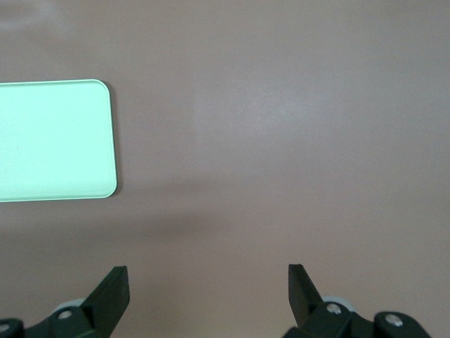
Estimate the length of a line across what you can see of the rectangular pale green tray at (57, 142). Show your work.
Real size ≈ 26.7 cm
Edges: (54, 81), (58, 199)
Size in the image = √((58 - 54)² + (199 - 81)²) = 118 px
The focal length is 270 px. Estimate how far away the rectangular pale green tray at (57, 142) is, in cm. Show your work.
Depth = focal length × real size / size in the image = 270 × 26.7 / 118 = 61.1 cm
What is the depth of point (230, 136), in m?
0.62
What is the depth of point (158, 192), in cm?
63.2
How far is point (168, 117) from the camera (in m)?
0.61
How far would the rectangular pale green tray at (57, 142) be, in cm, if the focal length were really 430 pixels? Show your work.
Depth = focal length × real size / size in the image = 430 × 26.7 / 118 = 97.3 cm
